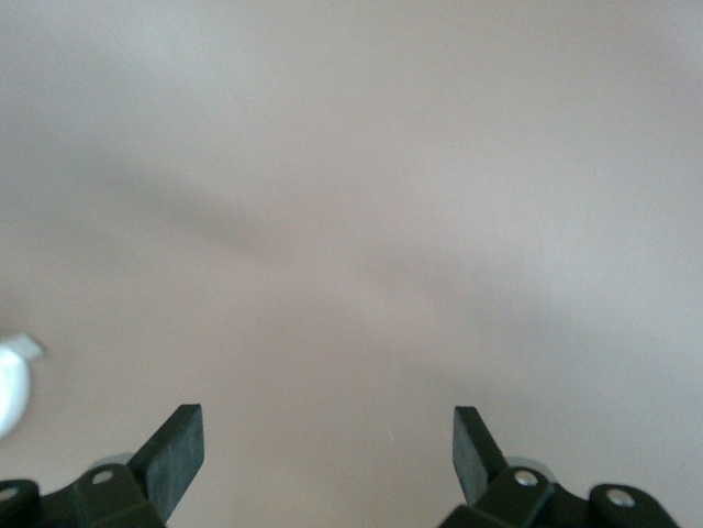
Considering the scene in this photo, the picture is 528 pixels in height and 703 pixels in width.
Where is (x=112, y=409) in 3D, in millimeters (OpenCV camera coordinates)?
(-216, 126, 377)

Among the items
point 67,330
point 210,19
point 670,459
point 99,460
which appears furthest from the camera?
point 670,459

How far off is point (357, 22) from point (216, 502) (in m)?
0.437

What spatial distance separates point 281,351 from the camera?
1.222 feet

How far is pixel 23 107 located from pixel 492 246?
0.382 metres

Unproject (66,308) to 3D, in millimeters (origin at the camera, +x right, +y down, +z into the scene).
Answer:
(-242, 33, 354)

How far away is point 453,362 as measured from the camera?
0.384m

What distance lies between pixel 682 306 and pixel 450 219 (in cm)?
23.3

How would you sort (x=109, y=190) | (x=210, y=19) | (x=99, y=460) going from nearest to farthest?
(x=210, y=19), (x=109, y=190), (x=99, y=460)

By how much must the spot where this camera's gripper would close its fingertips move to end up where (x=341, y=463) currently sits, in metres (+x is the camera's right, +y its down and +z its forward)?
(-0.003, 0.122, 0.238)

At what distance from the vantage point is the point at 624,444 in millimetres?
415

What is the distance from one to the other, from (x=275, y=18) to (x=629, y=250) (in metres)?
0.347

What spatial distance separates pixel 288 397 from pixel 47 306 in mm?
216

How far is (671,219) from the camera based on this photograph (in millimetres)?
363

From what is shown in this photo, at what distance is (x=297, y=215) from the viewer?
1.135 feet

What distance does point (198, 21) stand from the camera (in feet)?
1.013

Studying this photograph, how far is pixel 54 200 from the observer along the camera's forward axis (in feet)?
1.093

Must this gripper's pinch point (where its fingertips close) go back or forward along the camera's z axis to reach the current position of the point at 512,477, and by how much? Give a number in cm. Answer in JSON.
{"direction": "back", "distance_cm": 5.9}

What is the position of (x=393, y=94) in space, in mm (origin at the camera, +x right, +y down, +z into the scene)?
(30, -135, 328)

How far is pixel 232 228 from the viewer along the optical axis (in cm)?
34.5

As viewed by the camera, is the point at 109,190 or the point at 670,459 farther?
the point at 670,459

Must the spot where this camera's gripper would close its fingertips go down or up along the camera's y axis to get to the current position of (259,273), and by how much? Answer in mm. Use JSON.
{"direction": "up", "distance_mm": 58}

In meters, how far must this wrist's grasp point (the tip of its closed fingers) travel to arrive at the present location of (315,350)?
0.211

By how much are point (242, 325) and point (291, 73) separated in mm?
207

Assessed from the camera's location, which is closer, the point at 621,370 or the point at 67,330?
the point at 67,330

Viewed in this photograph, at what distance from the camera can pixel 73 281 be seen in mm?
349

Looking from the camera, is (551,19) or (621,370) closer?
(551,19)
